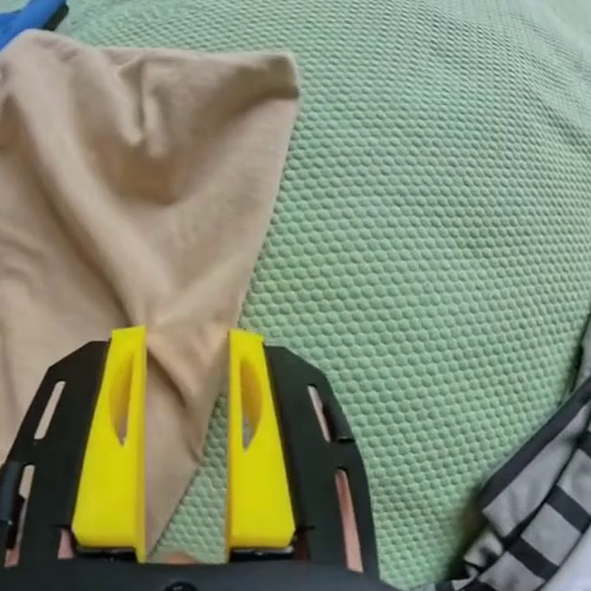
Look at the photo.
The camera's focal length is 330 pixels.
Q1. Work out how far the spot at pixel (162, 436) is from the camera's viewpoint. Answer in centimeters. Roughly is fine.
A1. 15

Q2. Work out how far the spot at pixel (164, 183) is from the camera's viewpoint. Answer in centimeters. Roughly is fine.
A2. 17

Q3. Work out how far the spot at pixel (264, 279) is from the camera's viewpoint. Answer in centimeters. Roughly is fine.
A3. 17

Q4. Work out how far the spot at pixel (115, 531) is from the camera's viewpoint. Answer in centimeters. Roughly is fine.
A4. 5

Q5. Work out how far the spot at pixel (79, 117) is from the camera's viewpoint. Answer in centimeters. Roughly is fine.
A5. 16

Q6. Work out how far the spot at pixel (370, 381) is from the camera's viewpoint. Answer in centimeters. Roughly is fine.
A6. 17

